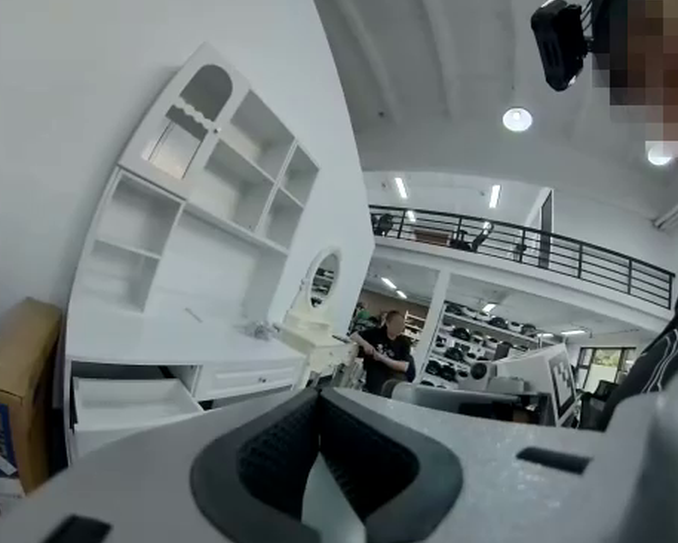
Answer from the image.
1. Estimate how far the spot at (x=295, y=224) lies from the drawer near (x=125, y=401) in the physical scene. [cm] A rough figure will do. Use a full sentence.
In the real scene, the drawer near (x=125, y=401) and the spot at (x=295, y=224) are separated by 123 centimetres, point to point.
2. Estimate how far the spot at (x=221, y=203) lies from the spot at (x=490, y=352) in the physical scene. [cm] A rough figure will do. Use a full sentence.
In the real scene, the spot at (x=490, y=352) and the spot at (x=221, y=203) are separated by 480 centimetres, point to point.
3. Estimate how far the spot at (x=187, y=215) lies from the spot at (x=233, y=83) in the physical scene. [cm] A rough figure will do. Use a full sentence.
In the real scene, the spot at (x=233, y=83) and the spot at (x=187, y=215) are separated by 69 centimetres, point to point.
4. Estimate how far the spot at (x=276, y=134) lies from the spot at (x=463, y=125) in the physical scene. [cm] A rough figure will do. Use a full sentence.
In the real scene, the spot at (x=463, y=125) and the spot at (x=276, y=134) are separated by 496 centimetres, point to point.
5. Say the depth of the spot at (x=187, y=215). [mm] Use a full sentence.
From the lens, the spot at (x=187, y=215) is about 999 millimetres away.
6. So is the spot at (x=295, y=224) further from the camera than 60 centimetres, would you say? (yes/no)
Yes
